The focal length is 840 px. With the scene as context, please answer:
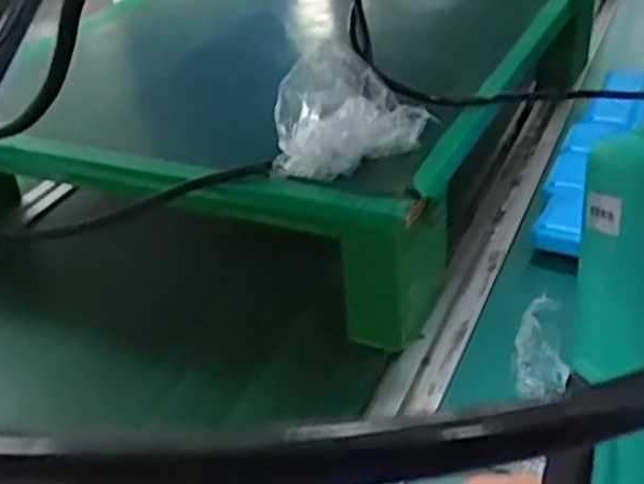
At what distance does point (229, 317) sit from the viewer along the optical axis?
74.7cm

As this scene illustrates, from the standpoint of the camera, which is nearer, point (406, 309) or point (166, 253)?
point (406, 309)

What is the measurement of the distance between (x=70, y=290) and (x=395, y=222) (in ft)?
1.295

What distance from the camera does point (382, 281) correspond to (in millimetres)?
566

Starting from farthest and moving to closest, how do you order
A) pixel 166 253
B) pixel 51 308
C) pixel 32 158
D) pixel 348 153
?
pixel 51 308, pixel 166 253, pixel 32 158, pixel 348 153

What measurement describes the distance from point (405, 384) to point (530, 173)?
12.86 inches

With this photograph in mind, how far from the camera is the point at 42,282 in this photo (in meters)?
0.797

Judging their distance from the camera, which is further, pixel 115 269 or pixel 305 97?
pixel 115 269

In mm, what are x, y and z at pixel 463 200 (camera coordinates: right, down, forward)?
(149, -44, 880)

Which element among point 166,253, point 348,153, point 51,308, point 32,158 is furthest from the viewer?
point 51,308

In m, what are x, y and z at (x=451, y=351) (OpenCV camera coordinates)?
(0.093, 0.079, 0.603)

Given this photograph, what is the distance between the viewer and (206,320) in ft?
2.490

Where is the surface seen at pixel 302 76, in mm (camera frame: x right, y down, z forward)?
(-14, -122, 618)

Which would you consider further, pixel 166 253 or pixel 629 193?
pixel 166 253

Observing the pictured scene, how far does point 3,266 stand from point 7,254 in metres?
0.014

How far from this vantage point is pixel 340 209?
534 mm

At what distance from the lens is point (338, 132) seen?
555mm

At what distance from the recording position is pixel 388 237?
0.538m

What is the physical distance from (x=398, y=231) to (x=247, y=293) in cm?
22.2

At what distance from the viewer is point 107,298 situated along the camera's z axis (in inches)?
31.03

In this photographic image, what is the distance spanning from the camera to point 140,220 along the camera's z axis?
2.360 ft

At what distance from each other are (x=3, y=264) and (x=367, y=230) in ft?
1.377
